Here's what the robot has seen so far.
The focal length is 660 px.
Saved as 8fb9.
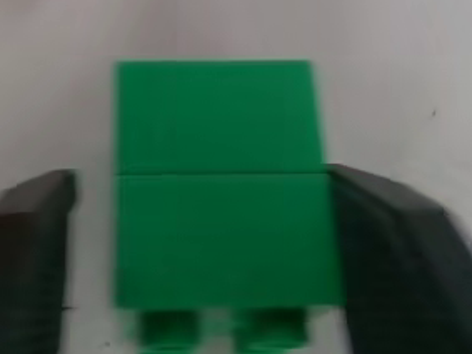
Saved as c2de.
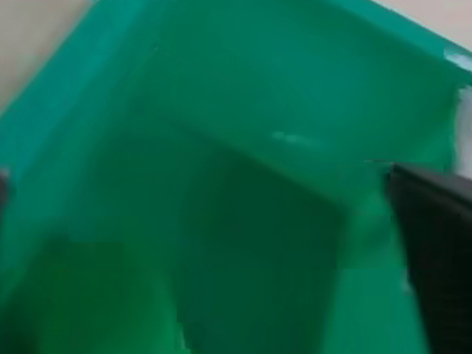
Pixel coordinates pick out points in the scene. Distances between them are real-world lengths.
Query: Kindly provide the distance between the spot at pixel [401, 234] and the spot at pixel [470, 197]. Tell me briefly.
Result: About 1.9 centimetres, straight-line.
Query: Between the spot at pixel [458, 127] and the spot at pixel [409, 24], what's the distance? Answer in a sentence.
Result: The distance is about 3.5 centimetres.
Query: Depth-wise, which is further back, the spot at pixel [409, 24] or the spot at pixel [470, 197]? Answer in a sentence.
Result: That would be the spot at pixel [409, 24].
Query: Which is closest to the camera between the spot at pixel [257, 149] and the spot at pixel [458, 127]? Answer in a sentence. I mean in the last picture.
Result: Pretty sure it's the spot at pixel [458, 127].
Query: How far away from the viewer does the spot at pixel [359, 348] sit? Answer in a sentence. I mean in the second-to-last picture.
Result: The spot at pixel [359, 348] sits about 9.3 centimetres away.
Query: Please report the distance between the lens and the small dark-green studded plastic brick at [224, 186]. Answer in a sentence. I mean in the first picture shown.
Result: That's 9.8 centimetres.
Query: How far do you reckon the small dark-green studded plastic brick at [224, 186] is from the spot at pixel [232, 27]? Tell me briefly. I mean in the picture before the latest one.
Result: Looks like 5.4 centimetres.
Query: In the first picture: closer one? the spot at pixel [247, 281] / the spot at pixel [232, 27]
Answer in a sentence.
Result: The spot at pixel [247, 281] is nearer.
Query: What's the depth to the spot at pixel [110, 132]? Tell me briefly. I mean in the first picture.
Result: Looks like 12.7 centimetres.
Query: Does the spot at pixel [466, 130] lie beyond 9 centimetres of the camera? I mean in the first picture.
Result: Yes
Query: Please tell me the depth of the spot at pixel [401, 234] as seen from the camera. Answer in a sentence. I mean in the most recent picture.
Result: It's 10.1 centimetres away.
